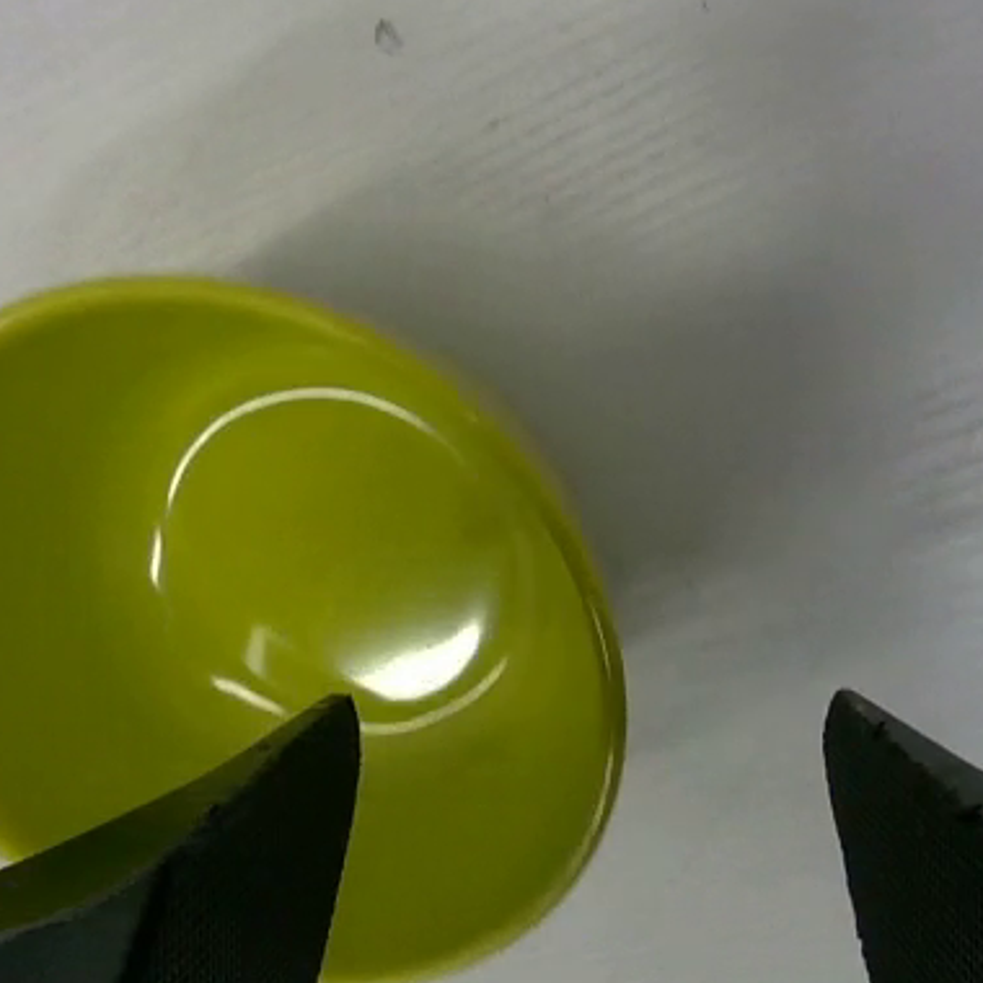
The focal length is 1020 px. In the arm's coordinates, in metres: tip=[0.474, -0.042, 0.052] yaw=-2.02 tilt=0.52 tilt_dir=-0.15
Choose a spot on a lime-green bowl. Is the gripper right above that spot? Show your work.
Lime-green bowl: at (172, 510)
Spot straight below the gripper: (629, 597)
Error right in the image ~ -0.082 m
Error up in the image ~ 0.015 m
Image right, in the arm's axes = (cos(yaw), sin(yaw)) = (cos(-2.02), sin(-2.02)) = (-0.434, -0.901)
Image up, in the arm's axes = (-sin(yaw), cos(yaw)) = (0.901, -0.434)
Move = error right * image right + error up * image up = -0.082 * (-0.434, -0.901) + 0.015 * (0.901, -0.434) = (0.049, 0.067) m
Goal = tip + move = (0.474, -0.042) + (0.049, 0.067) = (0.523, 0.025) m
Length of the move = sqrt(0.049**2 + 0.067**2) = 0.083 m
Lined up (within 0.02 m)? 0.083 >= 0.02, so no
